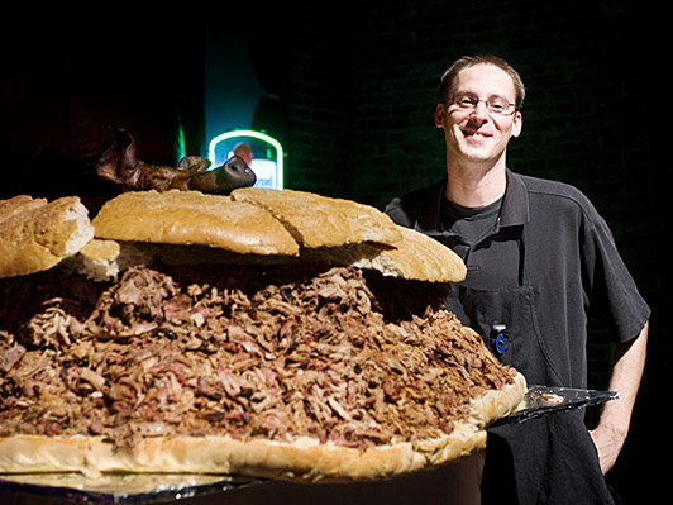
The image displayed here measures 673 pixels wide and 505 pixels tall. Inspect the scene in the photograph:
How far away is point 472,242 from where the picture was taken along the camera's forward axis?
290 centimetres

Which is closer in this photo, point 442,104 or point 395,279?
point 395,279

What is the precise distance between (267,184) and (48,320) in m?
4.80

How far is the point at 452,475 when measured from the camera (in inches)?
79.6

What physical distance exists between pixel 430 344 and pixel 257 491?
2.21ft

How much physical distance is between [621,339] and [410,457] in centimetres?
161

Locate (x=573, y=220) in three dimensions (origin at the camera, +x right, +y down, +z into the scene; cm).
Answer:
(93, -12, 290)

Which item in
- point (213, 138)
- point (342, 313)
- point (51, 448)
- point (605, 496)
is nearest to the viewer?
point (51, 448)

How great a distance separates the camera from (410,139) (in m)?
6.97

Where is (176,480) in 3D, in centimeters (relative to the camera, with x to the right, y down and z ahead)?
(-32, 46, 149)

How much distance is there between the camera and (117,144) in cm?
208

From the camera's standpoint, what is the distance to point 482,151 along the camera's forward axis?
287 cm

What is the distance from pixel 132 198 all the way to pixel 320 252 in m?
0.51

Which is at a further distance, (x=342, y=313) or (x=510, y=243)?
(x=510, y=243)

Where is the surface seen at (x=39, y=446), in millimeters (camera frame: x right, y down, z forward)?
(-627, 409, 1562)

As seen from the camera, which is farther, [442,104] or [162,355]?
[442,104]

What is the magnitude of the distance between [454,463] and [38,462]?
1047mm

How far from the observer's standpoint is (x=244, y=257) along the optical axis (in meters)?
1.87

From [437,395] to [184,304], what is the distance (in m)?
0.68

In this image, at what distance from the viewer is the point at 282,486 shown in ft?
5.51

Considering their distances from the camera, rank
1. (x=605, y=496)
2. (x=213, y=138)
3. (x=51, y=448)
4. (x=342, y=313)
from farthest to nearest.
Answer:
(x=213, y=138) → (x=605, y=496) → (x=342, y=313) → (x=51, y=448)

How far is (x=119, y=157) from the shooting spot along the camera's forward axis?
206 centimetres

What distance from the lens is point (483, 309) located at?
283 cm
